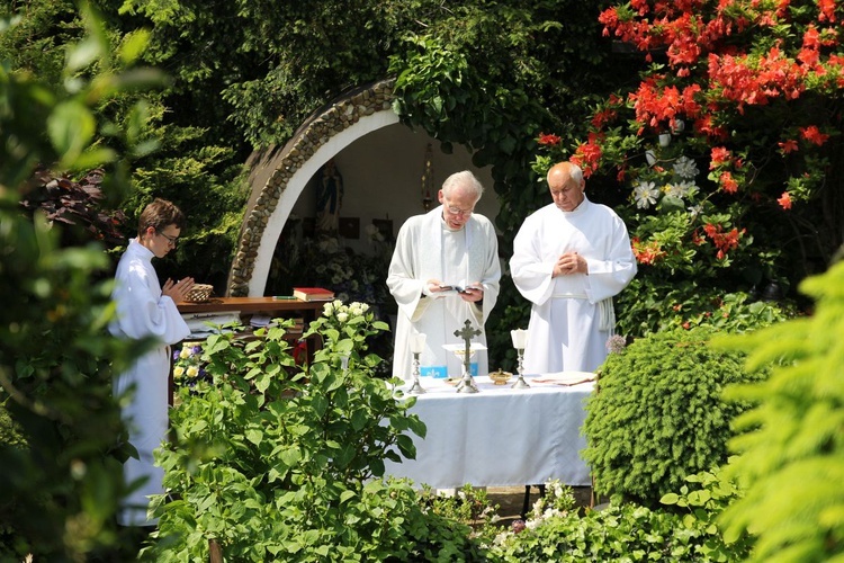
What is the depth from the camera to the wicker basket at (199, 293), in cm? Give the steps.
Edges: (187, 293), (213, 293)
Actual size across the line of sight ≈ 17.6 cm
Size in pixels = 213 − 187 = 26 px
Focal length ≈ 1850 px
Distance = focal length × actual size ÷ size in pixels = 1850 × 17.6 ÷ 26 = 1252.3 cm
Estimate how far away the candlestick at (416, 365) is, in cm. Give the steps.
Edges: (419, 353), (414, 395)
Actual size across the line of sight ≈ 20.1 cm
Size in pixels = √((419 − 414)² + (395 − 353)²) = 42 px
Distance = focal length × actual size ÷ size in pixels = 1850 × 20.1 ÷ 42 = 885.4 cm
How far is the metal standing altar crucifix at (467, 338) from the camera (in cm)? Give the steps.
Edges: (467, 320), (465, 392)
Actual size across the line of sight ≈ 35.6 cm
Size in pixels = √((467 − 465)² + (392 − 320)²) = 72 px
Distance = focal length × actual size ÷ size in pixels = 1850 × 35.6 ÷ 72 = 914.7 cm
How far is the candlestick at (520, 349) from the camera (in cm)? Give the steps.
Edges: (519, 328), (520, 388)
Actual size across the line of sight ≈ 29.5 cm
Size in pixels = √((520 − 519)² + (388 − 328)²) = 60 px
Distance = focal length × actual size ÷ size in pixels = 1850 × 29.5 ÷ 60 = 909.6 cm
